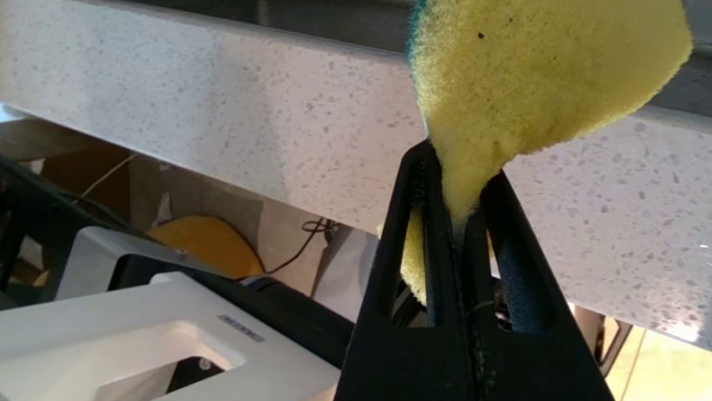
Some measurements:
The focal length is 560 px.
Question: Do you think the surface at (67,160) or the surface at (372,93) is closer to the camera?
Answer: It looks like the surface at (372,93) is nearer.

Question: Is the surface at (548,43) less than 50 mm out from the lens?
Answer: no

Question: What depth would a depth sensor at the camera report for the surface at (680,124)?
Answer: Maybe 237 mm.

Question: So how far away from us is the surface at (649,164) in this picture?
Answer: Somewhere near 247 mm.

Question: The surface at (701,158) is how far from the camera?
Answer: The depth is 236 mm.

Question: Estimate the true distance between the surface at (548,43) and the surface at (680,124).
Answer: About 178 mm apart.

